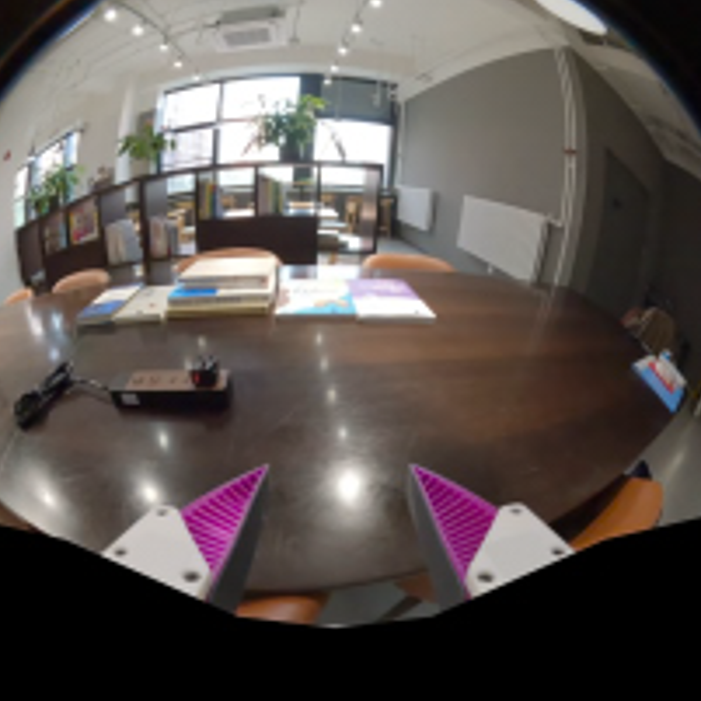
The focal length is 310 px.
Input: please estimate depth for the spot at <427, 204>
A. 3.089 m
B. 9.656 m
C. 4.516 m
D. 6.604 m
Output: C
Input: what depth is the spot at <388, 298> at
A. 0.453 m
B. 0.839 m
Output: B
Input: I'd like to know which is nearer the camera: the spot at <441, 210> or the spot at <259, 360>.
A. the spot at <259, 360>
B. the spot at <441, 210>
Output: A
